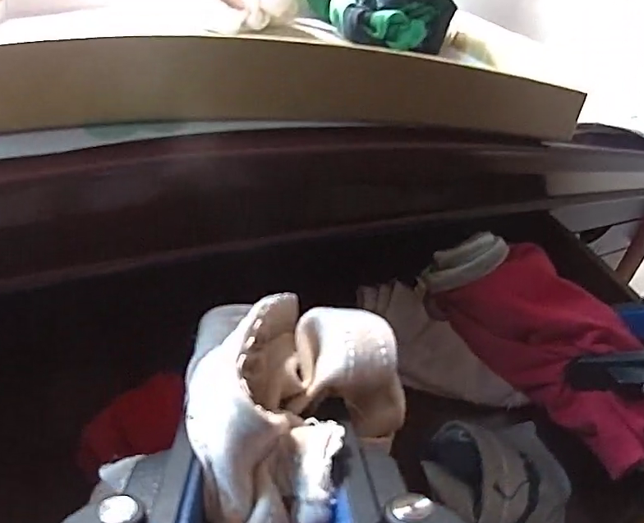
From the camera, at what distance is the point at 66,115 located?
13.7cm

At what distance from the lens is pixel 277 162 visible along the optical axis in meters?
0.171

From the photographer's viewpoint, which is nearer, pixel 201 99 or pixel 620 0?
pixel 201 99

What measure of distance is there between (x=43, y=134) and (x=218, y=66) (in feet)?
0.195

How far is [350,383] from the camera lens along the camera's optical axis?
4.39 inches

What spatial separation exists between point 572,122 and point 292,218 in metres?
0.165

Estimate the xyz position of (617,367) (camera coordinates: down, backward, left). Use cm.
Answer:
(4.6, -19.9, -13.8)

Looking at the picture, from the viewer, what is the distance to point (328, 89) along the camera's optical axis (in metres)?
0.173

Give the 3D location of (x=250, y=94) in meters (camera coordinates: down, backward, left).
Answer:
(-0.057, -0.162, 0.023)

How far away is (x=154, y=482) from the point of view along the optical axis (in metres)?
0.081

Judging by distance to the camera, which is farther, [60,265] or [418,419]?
[418,419]

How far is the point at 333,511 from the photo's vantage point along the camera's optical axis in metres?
0.082

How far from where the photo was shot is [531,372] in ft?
0.837

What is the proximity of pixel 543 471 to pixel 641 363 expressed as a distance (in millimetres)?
80

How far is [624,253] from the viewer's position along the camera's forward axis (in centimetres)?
57.4

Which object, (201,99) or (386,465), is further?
(201,99)

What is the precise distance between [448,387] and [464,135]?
0.150 m
